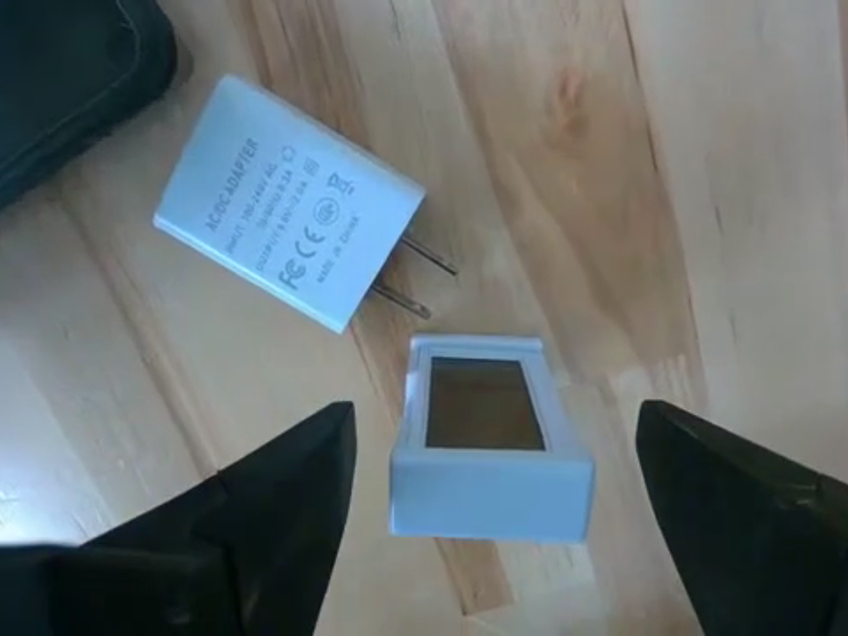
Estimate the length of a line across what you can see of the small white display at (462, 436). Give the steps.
Actual span ~ 3.1 cm
Edges: (399, 434), (577, 440)
Span in pixels = sqrt((577 - 399)**2 + (440 - 434)**2) = 178 px
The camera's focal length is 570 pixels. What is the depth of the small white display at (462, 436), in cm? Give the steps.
Distance from the camera = focal length * actual span / span in pixels = 570 * 3.1 / 178 = 9.9 cm
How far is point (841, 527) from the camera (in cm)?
6.0
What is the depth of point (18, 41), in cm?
12.4
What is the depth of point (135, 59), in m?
0.123
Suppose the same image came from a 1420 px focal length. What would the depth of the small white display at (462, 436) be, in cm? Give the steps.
Distance from the camera = focal length * actual span / span in pixels = 1420 * 3.1 / 178 = 24.7 cm
